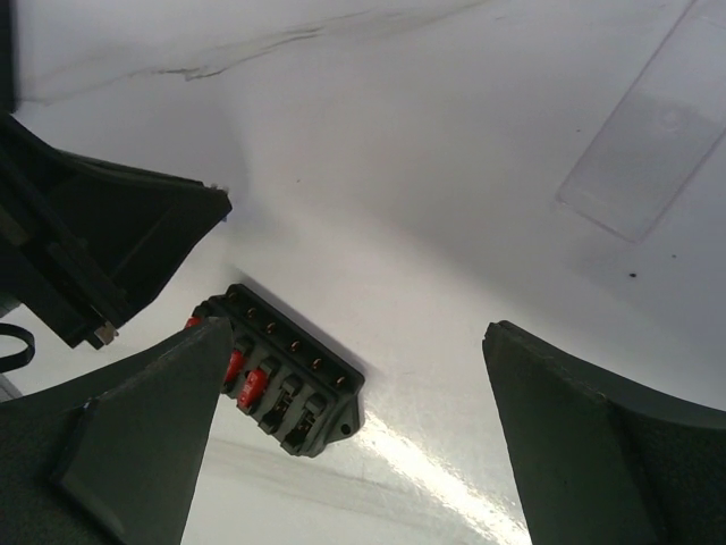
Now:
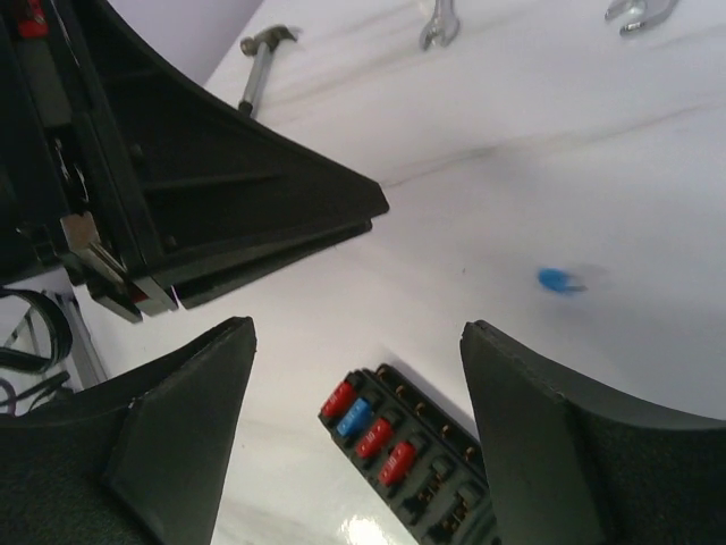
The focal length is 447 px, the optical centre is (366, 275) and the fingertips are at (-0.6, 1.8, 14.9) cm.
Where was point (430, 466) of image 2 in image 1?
[281, 386]
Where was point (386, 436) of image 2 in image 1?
[240, 363]
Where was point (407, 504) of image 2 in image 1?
[266, 419]
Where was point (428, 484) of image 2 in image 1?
[282, 398]
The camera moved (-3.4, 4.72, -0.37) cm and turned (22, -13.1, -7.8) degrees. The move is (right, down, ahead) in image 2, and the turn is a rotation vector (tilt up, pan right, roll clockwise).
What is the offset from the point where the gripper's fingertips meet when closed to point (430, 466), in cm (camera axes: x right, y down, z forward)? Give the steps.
Match in image 1: (281, 386)
Lens distortion: small
Corrected for the turn = (281, 386) rotated by (-22, 13.1, 7.8) degrees = (349, 585)
Parallax in y = 585 - 466 = 119 px
Pixels from centre = 585 - 275 = 310 px
Depth = (focal length · move down - pixels from centre · move ahead) / parallax = (447 · 4.72 - 310 · (-0.37)) / 119 = (2109.84 - (-114.7)) / 119 = 2224.54 / 119 = 18.7 cm
Right of the camera = (x - centre x) · depth / focal length = (430 - 366) · 18.7 / 447 = 2.7 cm
Down from the camera = (y - centre y) · depth / focal length = (466 - 275) · 18.7 / 447 = 8.0 cm
From the fingertips = (right, down, depth) - fingertips = (2.7, 8.0, 18.7) - (-0.6, 1.8, 14.9) = (3.3, 6.2, 3.8) cm
Between the fingers? no
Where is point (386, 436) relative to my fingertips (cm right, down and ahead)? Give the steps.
Match in image 1: (240, 363)
Lens distortion: small
Corrected for the turn = (240, 363) rotated by (-22, 13.1, 7.8) degrees = (311, 543)
Parallax in y = 543 - 436 = 107 px
Pixels from centre = 543 - 275 = 268 px
Depth = (focal length · move down - pixels from centre · move ahead) / parallax = (447 · 4.72 - 268 · (-0.37)) / 107 = (2109.84 - (-99.16)) / 107 = 2209 / 107 = 20.6 cm
Right of the camera = (x - centre x) · depth / focal length = (386 - 366) · 20.6 / 447 = 0.9 cm
Down from the camera = (y - centre y) · depth / focal length = (436 - 275) · 20.6 / 447 = 7.4 cm
From the fingertips = (right, down, depth) - fingertips = (0.9, 7.4, 20.6) - (-0.6, 1.8, 14.9) = (1.5, 5.6, 5.7) cm
Between the fingers? no
